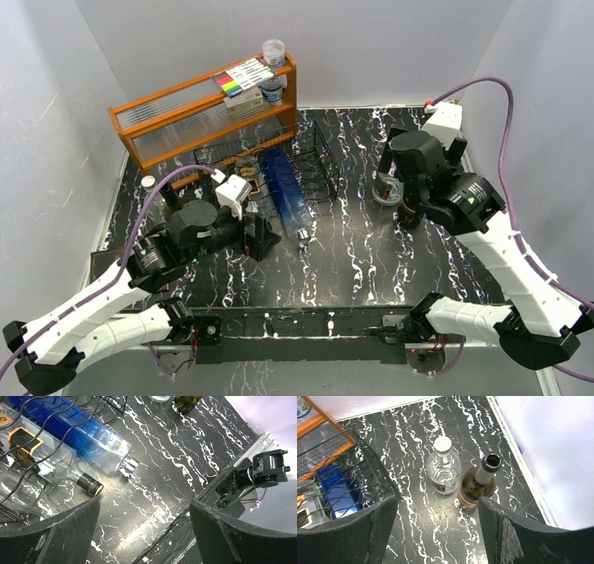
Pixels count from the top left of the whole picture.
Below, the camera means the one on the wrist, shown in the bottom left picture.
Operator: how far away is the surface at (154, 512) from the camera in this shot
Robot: roughly 39.5 cm
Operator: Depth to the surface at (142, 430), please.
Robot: roughly 44.6 cm
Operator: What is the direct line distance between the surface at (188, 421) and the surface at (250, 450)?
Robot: roughly 26.4 cm
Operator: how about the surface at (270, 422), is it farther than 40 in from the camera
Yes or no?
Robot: no
